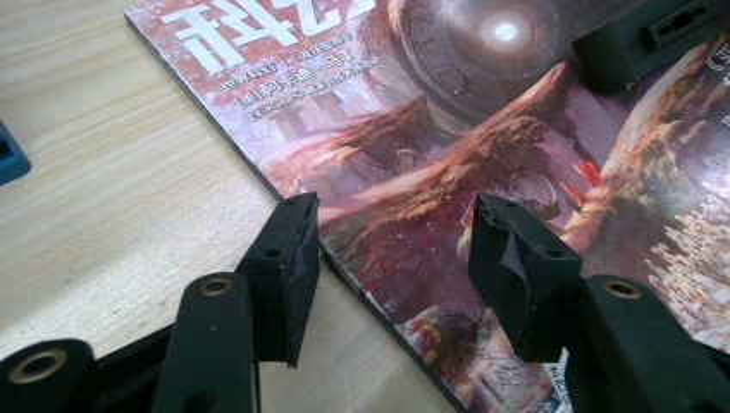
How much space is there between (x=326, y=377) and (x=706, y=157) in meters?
0.147

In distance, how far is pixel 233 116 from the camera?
0.133 metres

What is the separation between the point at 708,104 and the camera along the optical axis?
14.5 centimetres

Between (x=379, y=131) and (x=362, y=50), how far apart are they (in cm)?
5.0

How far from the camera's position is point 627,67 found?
0.454 ft

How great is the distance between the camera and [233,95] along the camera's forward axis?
138 mm

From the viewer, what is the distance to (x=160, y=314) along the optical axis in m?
0.097

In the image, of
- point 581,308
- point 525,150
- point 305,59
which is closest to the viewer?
point 581,308

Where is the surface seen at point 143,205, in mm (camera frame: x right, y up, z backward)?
(-67, 0, -113)

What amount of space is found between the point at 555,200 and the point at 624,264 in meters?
0.025

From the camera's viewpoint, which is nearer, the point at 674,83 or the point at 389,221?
the point at 389,221

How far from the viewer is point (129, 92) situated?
136 millimetres

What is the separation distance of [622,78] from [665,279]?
8.1cm

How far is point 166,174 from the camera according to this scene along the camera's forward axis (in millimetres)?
119

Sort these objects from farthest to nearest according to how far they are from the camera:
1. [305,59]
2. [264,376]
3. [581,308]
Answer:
[305,59], [264,376], [581,308]

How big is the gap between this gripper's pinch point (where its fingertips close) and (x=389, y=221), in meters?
0.013

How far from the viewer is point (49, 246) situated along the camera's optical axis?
0.335 ft

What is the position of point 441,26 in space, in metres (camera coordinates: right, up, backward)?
(0.034, 0.080, -0.165)

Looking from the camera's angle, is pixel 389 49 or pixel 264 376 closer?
pixel 264 376

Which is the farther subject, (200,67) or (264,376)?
(200,67)

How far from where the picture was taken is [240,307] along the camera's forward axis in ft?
0.199

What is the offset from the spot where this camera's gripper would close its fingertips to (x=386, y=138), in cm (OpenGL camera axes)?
(-0.2, 3.0, -0.9)

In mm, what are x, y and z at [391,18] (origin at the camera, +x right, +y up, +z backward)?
(12, 84, -166)

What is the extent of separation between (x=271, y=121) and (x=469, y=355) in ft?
0.323

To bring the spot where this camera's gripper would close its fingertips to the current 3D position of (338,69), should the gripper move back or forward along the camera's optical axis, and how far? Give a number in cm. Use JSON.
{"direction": "forward", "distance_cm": 3.1}

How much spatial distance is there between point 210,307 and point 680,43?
0.170 m

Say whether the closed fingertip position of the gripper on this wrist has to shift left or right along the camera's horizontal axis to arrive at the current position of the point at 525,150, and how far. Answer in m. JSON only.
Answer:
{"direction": "right", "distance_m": 0.045}
